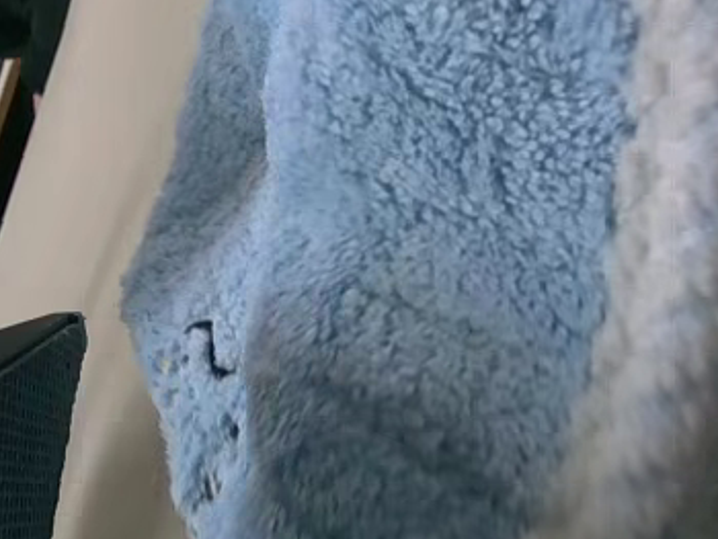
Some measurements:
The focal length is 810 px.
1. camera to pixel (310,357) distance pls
76 millimetres
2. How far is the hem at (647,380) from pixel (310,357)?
29 millimetres
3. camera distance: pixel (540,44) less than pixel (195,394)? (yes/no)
yes
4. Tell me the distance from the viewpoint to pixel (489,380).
69 millimetres
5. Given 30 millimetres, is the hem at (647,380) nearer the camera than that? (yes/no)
no
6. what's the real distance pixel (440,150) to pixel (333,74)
13 millimetres
